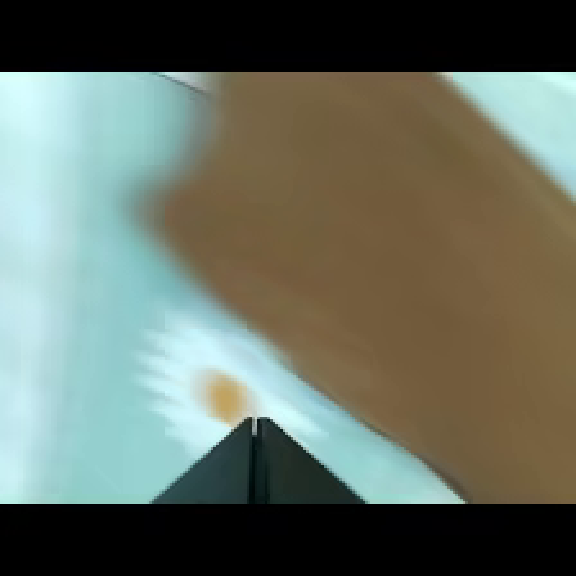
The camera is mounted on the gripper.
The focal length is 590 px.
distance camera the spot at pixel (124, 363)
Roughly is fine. 46 centimeters
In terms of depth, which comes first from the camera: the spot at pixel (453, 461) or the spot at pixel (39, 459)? the spot at pixel (453, 461)
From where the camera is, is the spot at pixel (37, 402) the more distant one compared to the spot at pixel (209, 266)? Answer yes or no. yes
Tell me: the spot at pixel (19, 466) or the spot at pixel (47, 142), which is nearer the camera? the spot at pixel (47, 142)
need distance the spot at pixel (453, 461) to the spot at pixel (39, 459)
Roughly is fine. 34 centimeters
